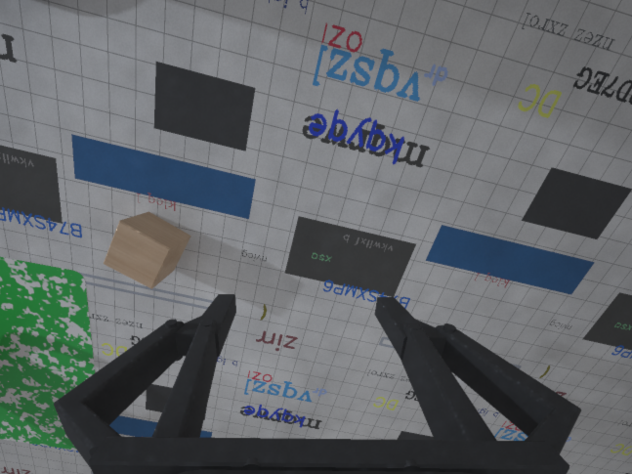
Q: How far are the gripper fingertips from the cube at 146,248, in millimeters? Reply in plain English.
A: About 98 millimeters straight-line.
Q: How far does the hand need to go straight ahead to be even with the surface at 113,143, in millimeters? Reply in plain English.
A: Roughly 50 millimeters ahead of the tips.
Q: I need to know whether the surface at 399,228 is less than 40 millimeters from the hand's fingertips.
A: nope
Q: If I want the fingers aimed exactly at the surface at 113,143, how do I shift them without going forward, in millimeters? Reply in plain English.
A: Shift it 118 millimeters to the left and 86 millimeters up.
